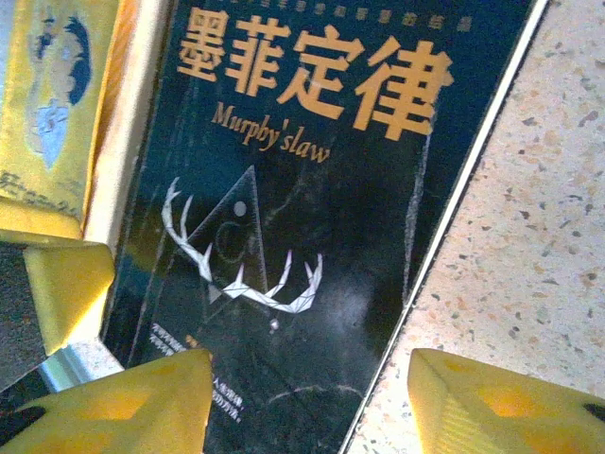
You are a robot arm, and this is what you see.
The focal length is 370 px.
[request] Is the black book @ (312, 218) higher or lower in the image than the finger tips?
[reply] higher
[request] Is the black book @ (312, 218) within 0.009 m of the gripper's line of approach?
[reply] no
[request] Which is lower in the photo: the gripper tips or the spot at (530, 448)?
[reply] the spot at (530, 448)
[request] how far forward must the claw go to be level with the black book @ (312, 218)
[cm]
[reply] 4.6 cm
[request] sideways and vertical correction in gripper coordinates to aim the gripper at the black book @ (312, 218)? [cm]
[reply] 0.1 cm right, 2.1 cm up
